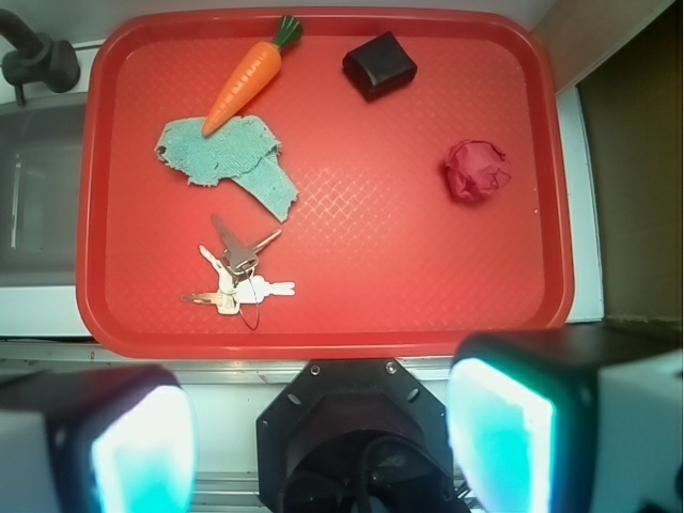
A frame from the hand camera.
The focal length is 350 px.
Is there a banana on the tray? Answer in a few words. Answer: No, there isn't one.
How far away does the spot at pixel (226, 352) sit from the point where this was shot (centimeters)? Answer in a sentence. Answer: The depth is 27.6 cm.
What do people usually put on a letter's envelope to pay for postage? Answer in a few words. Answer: A postage stamp
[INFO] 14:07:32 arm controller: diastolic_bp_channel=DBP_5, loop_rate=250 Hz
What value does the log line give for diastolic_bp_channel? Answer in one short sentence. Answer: The log line gives DBP_5 for diastolic_bp_channel.
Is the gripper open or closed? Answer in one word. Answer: Open
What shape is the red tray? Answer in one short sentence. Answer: The tray is a rectangle with rounded corners.
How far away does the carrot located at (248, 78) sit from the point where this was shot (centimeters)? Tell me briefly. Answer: 28.8 cm.
